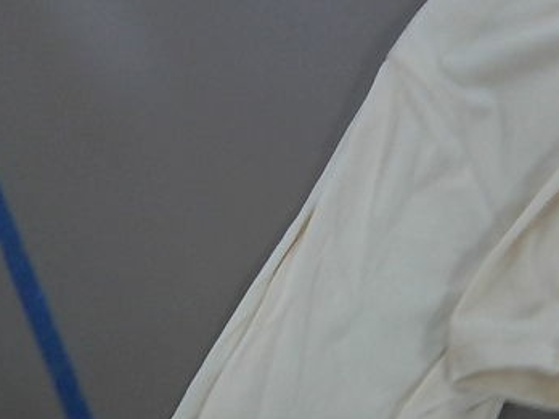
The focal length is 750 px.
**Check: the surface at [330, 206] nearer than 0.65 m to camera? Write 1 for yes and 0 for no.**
1

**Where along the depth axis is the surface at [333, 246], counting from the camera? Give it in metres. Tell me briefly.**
Estimated at 0.343 m.

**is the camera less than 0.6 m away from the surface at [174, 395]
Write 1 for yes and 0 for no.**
1

